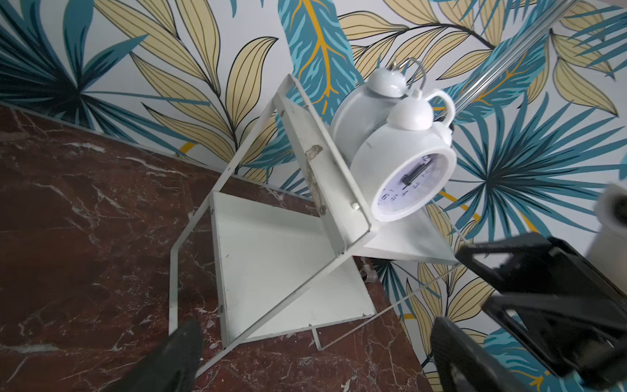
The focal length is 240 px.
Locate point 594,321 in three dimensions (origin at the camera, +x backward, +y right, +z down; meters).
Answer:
(-0.159, 0.187, 0.078)

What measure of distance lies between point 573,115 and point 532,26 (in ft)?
0.957

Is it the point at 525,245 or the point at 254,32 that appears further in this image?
the point at 254,32

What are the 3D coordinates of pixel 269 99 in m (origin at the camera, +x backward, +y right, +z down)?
(-0.597, -0.108, -0.224)

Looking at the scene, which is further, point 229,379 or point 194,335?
point 229,379

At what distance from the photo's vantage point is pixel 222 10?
0.440 metres

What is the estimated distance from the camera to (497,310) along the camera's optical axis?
18.0cm

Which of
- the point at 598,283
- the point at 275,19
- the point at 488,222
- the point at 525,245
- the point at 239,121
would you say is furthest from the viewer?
the point at 488,222

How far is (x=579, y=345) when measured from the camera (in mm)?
175

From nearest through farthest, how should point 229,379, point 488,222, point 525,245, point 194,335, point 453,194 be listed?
point 194,335 < point 525,245 < point 229,379 < point 488,222 < point 453,194

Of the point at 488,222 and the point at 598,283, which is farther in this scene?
the point at 488,222

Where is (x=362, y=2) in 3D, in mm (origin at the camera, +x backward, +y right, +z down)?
(-515, 107, -394)

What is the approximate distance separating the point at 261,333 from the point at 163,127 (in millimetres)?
490

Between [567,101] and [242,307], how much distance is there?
2.995ft

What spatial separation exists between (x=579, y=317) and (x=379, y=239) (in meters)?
0.139

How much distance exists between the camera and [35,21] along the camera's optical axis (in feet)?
1.208

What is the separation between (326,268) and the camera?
182mm

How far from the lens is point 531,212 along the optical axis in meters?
0.643

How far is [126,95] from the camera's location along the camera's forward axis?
48.2cm

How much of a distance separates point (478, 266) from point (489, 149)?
675 millimetres

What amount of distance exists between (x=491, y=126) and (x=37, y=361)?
1057 mm

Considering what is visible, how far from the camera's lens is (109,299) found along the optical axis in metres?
0.341

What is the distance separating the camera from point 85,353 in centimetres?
29.6
